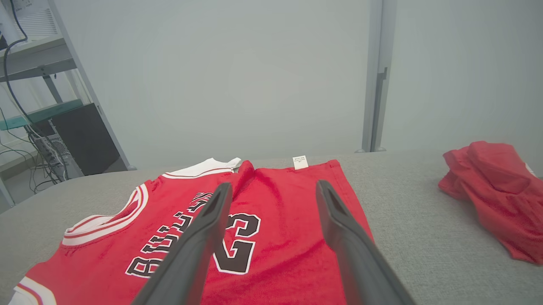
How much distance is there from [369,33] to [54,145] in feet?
5.73

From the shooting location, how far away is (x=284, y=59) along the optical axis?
2.059 feet

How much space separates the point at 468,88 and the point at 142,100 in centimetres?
106.0

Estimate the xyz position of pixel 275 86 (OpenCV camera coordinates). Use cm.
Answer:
(1.4, -26.9, 66.9)

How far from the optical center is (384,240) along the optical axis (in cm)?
23.4

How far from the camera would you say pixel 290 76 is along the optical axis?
0.65m

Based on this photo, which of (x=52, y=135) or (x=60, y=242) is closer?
(x=60, y=242)

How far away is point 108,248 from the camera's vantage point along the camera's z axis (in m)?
0.27

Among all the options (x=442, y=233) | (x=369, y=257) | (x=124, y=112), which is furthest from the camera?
(x=124, y=112)

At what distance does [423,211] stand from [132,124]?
3.066ft

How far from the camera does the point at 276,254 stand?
0.755 feet

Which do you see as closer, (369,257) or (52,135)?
(369,257)

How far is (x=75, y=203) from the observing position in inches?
15.85

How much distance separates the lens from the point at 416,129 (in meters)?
0.68

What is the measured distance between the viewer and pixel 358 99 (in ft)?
2.17

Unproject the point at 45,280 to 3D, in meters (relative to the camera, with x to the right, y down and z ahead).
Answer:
(-0.270, 0.132, 0.236)

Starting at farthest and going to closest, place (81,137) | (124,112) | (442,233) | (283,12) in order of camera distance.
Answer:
(81,137) > (124,112) > (283,12) > (442,233)

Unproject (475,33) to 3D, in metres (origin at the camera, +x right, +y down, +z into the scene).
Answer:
(0.550, -0.371, 0.530)

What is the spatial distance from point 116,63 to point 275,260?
0.84 metres

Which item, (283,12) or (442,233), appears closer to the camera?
(442,233)

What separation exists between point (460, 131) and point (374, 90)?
0.32 metres

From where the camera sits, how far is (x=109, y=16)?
2.029ft

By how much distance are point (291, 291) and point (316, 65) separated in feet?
2.03
